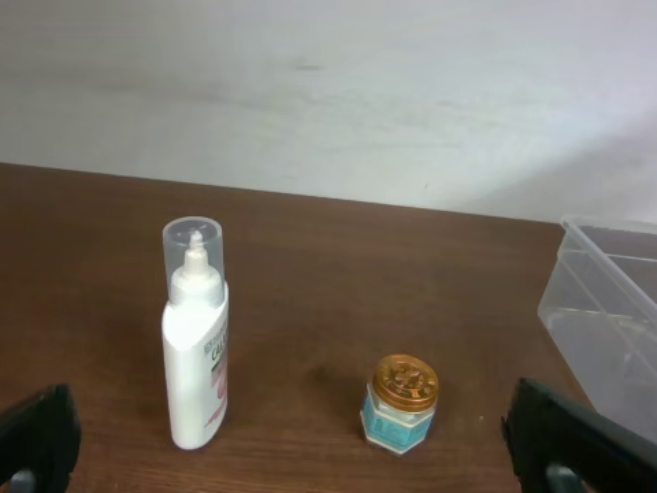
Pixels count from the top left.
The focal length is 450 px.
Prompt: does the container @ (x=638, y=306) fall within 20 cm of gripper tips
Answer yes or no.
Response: no

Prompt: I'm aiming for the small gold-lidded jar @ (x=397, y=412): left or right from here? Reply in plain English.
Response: Measured against the claw, the small gold-lidded jar @ (x=397, y=412) lies right.

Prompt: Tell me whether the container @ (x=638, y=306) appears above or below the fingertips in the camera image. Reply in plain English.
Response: The container @ (x=638, y=306) appears above the fingertips in the camera image.

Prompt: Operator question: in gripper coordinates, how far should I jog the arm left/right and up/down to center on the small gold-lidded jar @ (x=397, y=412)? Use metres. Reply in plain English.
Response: To center the small gold-lidded jar @ (x=397, y=412) on the tool axis, the gripper moves 0.060 m right and 0.132 m down.

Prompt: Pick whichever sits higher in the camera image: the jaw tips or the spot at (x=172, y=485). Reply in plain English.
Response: In the camera image, the jaw tips appear higher than the spot at (x=172, y=485).

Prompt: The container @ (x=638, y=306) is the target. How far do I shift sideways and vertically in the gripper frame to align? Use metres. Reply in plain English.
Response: To line the gripper up with the container @ (x=638, y=306) in its own frame, it should move 0.228 m right and 0.093 m down.

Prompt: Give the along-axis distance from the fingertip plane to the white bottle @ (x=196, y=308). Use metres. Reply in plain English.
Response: To be level with the white bottle @ (x=196, y=308), the gripper must still advance 0.118 m.

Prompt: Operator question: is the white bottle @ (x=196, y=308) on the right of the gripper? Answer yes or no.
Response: no

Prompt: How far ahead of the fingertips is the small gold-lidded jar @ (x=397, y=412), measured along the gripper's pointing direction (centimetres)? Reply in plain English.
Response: In the pointing direction, the distance still to close between the jaws and the small gold-lidded jar @ (x=397, y=412) is 12.3 cm.

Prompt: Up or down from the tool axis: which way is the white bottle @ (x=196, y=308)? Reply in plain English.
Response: To aim directly at the white bottle @ (x=196, y=308), the end effector must shift, in its own frame, down.

